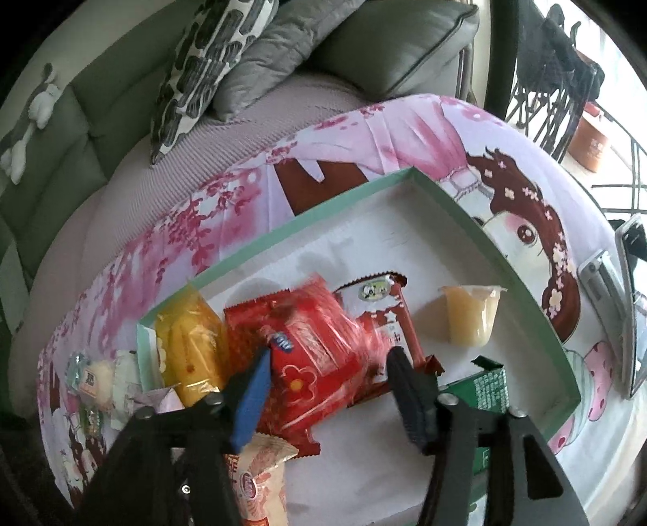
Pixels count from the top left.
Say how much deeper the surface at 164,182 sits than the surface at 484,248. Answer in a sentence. The extra depth of the surface at 164,182 over the surface at 484,248 is 0.187 meters.
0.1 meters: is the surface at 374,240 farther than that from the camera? yes
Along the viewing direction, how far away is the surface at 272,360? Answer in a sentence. The camera sees the surface at 272,360 at a depth of 0.117 meters.
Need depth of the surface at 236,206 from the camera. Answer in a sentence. The surface at 236,206 appears at a camera distance of 0.260 meters.
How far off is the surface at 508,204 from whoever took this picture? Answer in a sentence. The surface at 508,204 appears at a camera distance of 0.186 meters.
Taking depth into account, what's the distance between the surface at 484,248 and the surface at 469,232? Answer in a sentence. The surface at 484,248 and the surface at 469,232 sit about 0.018 meters from each other.
